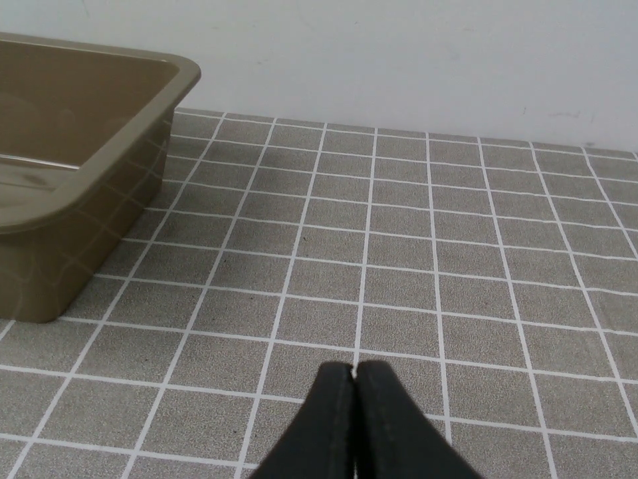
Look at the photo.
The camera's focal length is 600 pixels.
the box seen at column 96, row 179 range from camera (m) = 0.30
